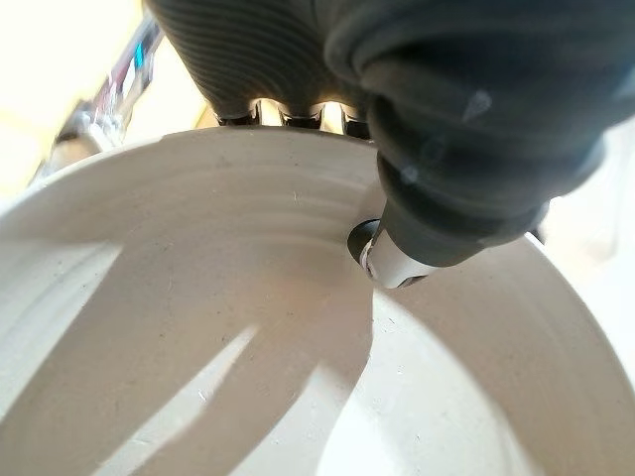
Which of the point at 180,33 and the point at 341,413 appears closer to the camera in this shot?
the point at 180,33

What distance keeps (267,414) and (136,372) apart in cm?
5.2

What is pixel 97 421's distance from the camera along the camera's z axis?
109 millimetres

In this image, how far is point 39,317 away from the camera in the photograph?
10.6 centimetres

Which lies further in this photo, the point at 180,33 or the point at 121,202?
the point at 121,202

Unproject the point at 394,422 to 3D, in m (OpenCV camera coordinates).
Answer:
(0.026, 0.062, 0.115)

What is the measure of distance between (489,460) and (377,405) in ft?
0.14

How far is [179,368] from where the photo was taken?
0.12m

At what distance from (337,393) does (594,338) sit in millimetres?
90

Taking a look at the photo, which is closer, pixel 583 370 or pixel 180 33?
pixel 180 33

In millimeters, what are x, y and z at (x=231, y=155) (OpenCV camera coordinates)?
(-34, -37, 113)

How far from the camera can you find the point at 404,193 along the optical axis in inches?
2.65

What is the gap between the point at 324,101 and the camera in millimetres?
97

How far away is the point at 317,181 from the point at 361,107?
3.0cm

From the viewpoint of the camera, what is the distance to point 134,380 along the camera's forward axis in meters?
0.12

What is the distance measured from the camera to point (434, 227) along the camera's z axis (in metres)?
0.07

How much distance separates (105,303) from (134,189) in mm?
45

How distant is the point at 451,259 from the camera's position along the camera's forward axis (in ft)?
0.26

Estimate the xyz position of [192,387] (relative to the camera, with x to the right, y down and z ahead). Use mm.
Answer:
(-50, 50, 119)

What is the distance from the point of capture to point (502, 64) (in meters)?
0.04

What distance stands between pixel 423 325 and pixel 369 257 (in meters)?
0.04
